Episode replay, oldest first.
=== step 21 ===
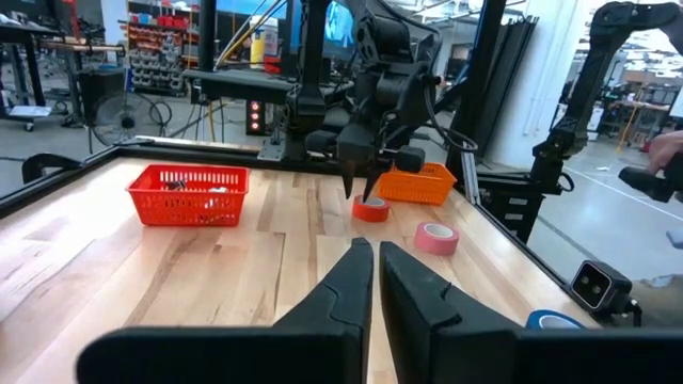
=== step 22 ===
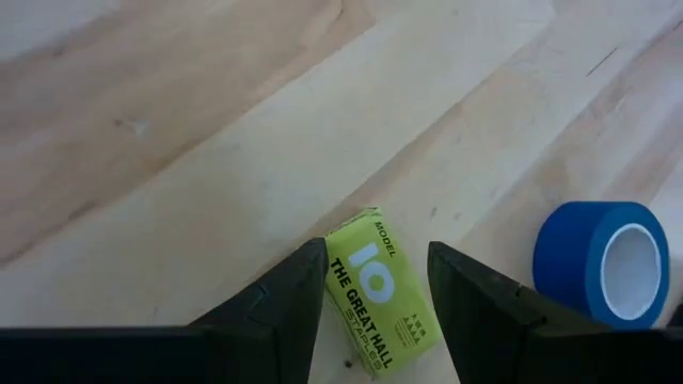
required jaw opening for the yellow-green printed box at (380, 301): 3 cm
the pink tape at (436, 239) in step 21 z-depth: 51 cm
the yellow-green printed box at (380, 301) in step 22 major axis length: 5 cm
